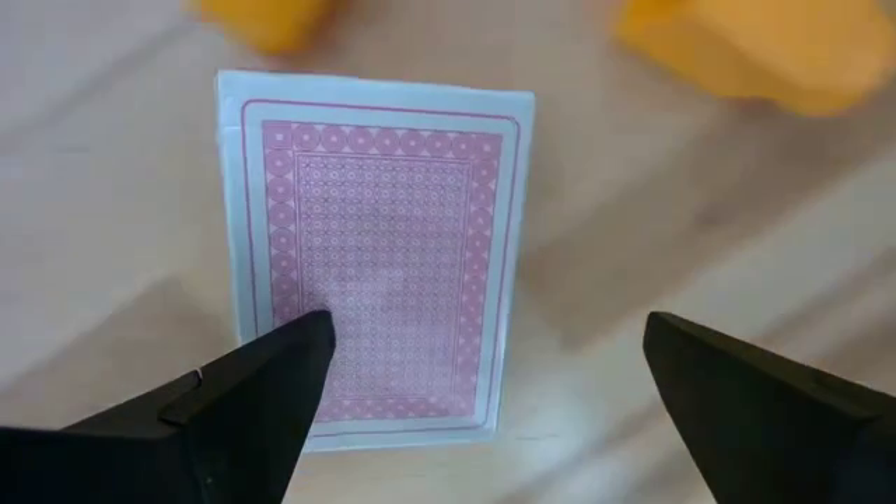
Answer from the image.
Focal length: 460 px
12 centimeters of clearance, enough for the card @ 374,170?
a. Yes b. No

a

